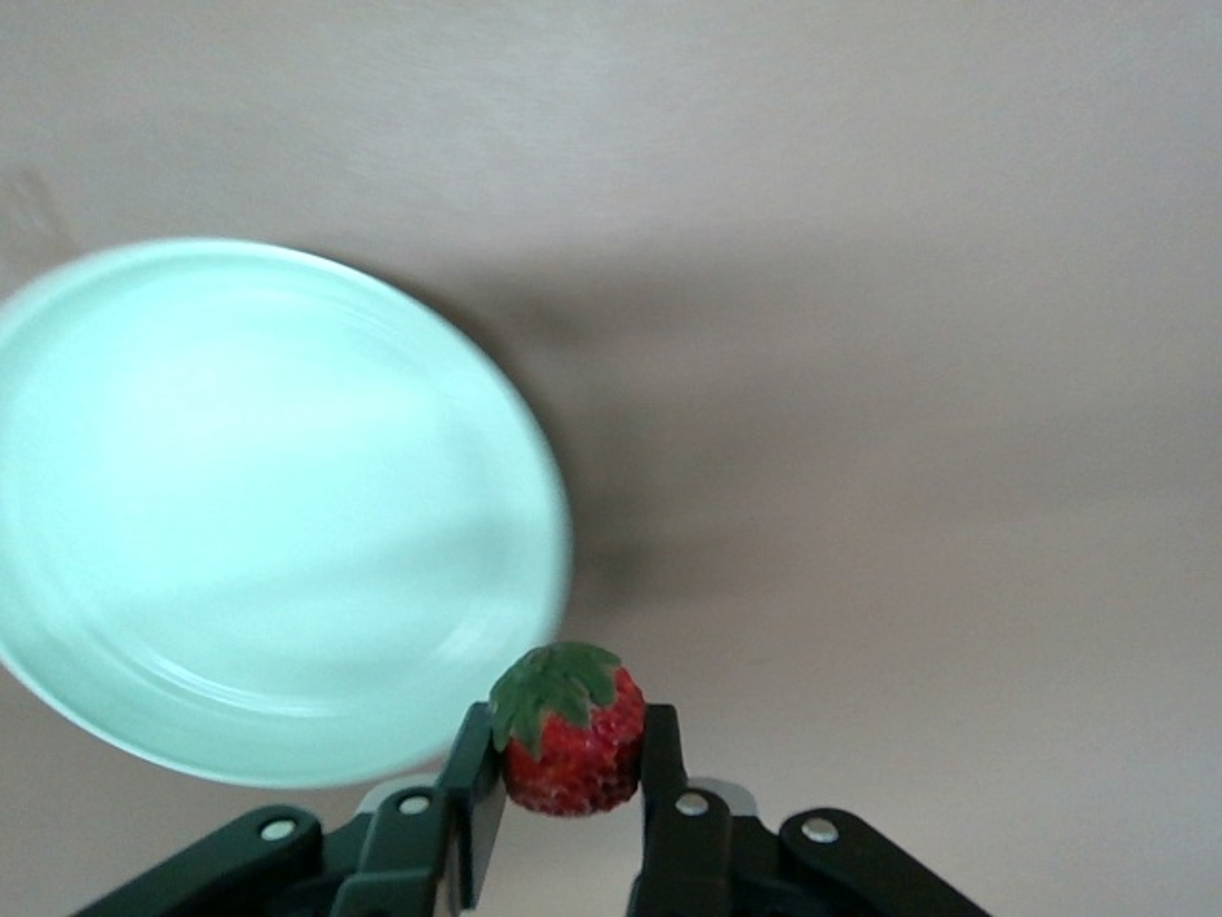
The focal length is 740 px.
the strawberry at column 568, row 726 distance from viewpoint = 5.2 inches.
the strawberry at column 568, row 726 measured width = 1.1 inches.
